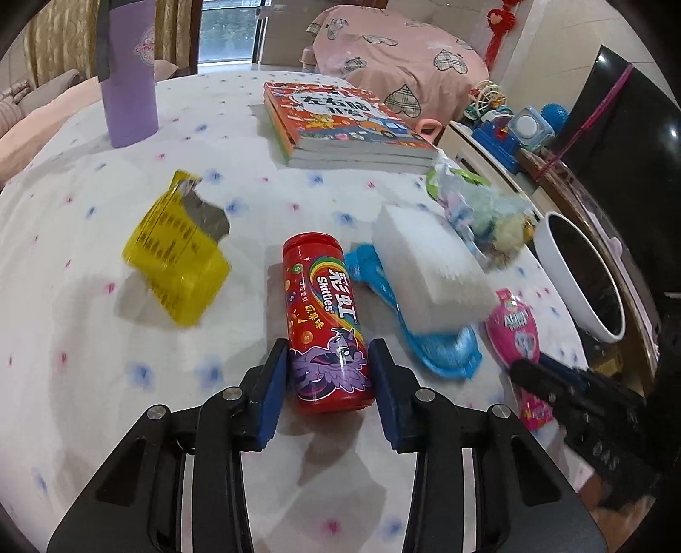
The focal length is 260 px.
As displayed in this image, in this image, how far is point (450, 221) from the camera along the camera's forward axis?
0.482ft

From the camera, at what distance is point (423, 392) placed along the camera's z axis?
0.076m

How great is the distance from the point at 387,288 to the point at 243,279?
8.0 centimetres

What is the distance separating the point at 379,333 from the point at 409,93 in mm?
1362

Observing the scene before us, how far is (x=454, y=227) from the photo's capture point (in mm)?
145

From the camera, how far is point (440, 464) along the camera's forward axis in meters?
0.048

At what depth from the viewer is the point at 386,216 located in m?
0.145

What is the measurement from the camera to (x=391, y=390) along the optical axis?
0.080 meters

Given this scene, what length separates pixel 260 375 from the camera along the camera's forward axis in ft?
0.294

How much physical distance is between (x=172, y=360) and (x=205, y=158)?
170 millimetres

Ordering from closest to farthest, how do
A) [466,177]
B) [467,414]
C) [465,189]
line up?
[467,414], [465,189], [466,177]

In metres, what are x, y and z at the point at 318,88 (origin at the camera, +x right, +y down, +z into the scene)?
(-0.011, -0.249, 0.276)

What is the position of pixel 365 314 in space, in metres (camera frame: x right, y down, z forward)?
(0.021, 0.019, 0.143)

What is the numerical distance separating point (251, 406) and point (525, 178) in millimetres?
1235

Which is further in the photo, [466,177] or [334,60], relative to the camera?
[334,60]

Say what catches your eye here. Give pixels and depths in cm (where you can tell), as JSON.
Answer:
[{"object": "flowered tablecloth", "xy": [106, 383]}, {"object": "purple bottle", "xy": [128, 72]}, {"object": "white foam block", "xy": [430, 272], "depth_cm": 11.2}, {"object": "yellow wrapper", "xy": [175, 263], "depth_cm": 9.7}, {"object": "blue wrapper", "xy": [442, 348], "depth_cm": 12.9}]

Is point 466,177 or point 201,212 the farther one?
point 466,177

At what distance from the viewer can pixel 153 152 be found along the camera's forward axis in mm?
188
